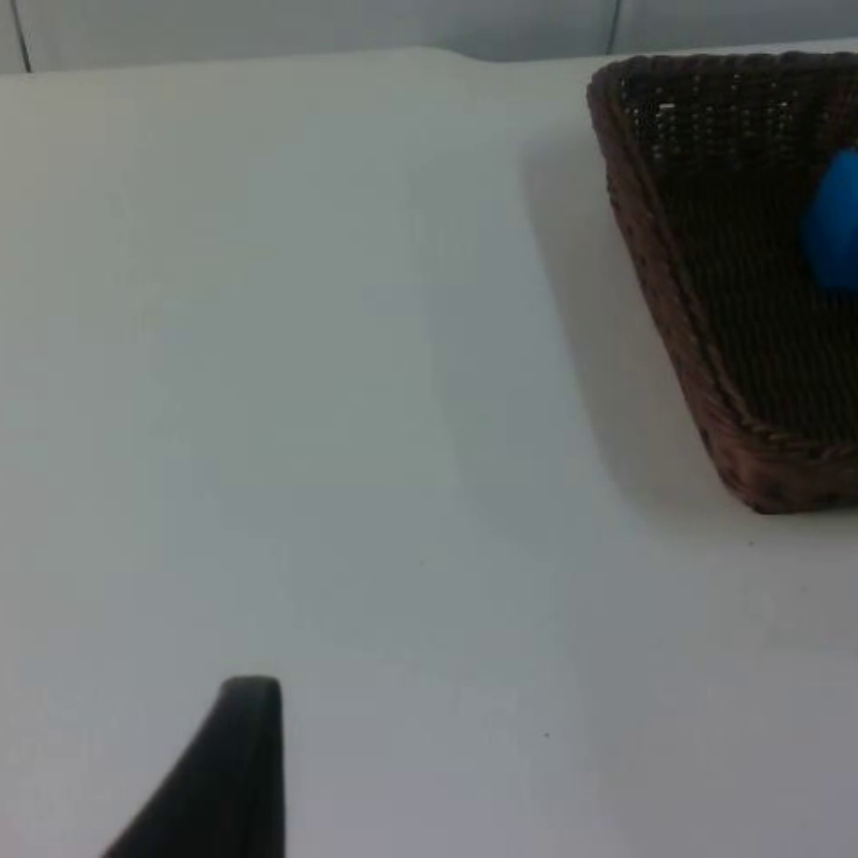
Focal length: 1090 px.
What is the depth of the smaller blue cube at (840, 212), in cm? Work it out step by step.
Real size ≈ 6.7 cm
Edge pixels: (840, 154), (840, 288)
Apparent size = 288 - 154 = 134 px
Distance = focal length · real size / apparent size = 1090 · 6.7 / 134 = 54.5 cm
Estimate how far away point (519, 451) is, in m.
0.516
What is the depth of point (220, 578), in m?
0.469
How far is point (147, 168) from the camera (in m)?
0.661
